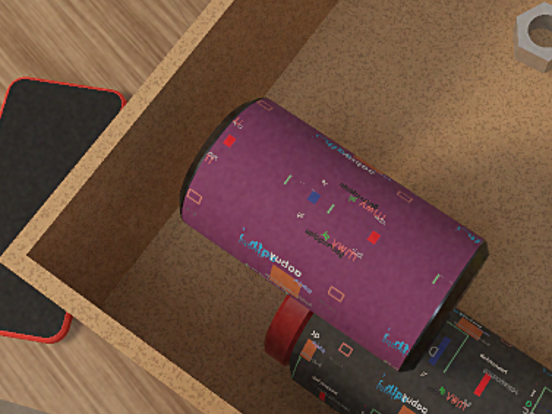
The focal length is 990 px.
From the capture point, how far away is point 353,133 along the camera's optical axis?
0.550m

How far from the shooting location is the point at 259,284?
0.530 metres

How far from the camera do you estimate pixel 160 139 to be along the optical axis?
1.548ft

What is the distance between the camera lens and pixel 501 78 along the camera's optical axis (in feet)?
1.808

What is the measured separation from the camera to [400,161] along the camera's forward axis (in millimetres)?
543

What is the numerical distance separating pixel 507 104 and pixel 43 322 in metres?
0.277

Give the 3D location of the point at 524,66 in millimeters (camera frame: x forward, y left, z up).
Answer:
(552, -142, 80)

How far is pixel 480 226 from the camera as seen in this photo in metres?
0.528

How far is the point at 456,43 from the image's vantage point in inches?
22.05

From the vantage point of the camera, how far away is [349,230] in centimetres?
39.3

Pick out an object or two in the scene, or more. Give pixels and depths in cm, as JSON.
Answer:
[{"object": "phone", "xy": [10, 196], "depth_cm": 55.2}, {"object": "jar", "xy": [444, 405], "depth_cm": 43.4}]

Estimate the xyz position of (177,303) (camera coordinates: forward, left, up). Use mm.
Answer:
(532, 52, -51)
